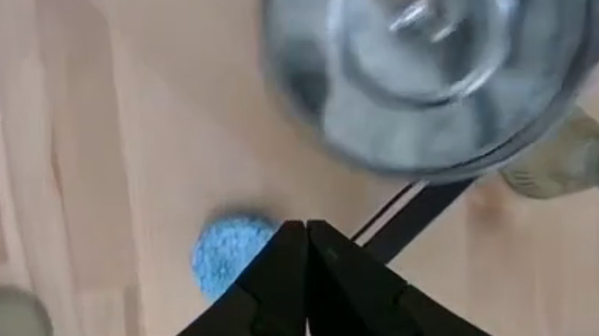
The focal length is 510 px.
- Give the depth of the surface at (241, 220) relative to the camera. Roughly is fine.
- 32 centimetres.
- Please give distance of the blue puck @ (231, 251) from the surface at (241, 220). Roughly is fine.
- 2 centimetres.
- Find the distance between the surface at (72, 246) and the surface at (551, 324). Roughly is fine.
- 35 centimetres.
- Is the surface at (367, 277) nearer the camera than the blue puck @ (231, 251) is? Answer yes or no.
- Yes.
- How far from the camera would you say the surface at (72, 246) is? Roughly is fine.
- 35 centimetres.
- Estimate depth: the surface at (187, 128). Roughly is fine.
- 34 centimetres.
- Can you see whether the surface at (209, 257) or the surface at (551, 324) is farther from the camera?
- The surface at (551, 324).
